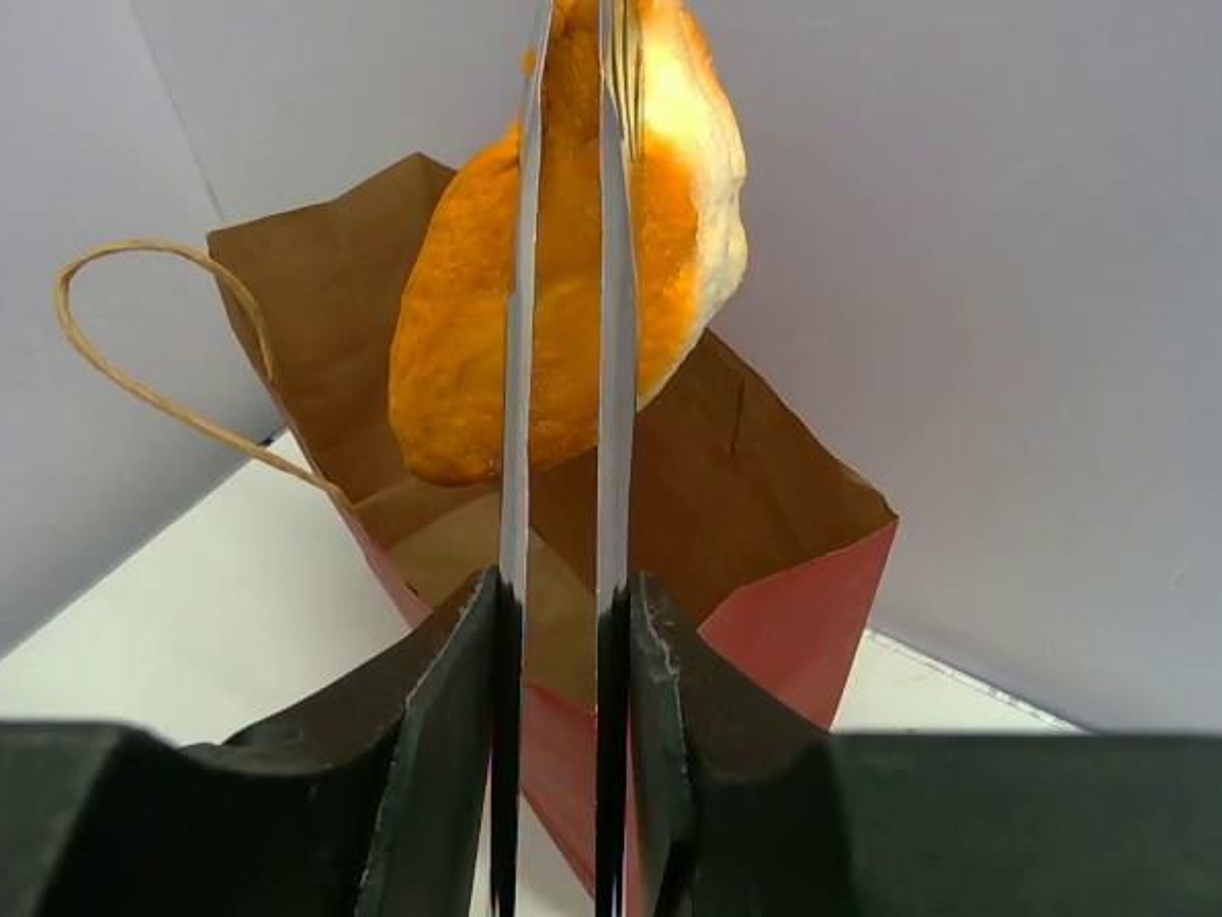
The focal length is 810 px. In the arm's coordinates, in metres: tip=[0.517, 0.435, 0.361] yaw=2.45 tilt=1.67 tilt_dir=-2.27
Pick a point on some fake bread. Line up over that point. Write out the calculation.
Fake bread: at (690, 244)
Spot straight below the gripper: below the picture
Error right in the picture ≈ 0.028 m
Error up in the picture ≈ 0.076 m
Picture right, in the arm's axes = (cos(yaw), sin(yaw)) = (cos(2.45), sin(2.45)) = (-0.770, 0.638)
Picture up, in the arm's axes = (-sin(yaw), cos(yaw)) = (-0.638, -0.770)
Move = error right * picture right + error up * picture up = 0.028 * (-0.770, 0.638) + 0.076 * (-0.638, -0.770) = (-0.070, -0.041) m
Target = tip + move = (0.517, 0.435) + (-0.070, -0.041) = (0.447, 0.394) m
Length of the move = sqrt((-0.070)^2 + (-0.041)^2) = 0.081 m
Lined up to begin with (within 0.02 m)? 0.081 >= 0.02, so no
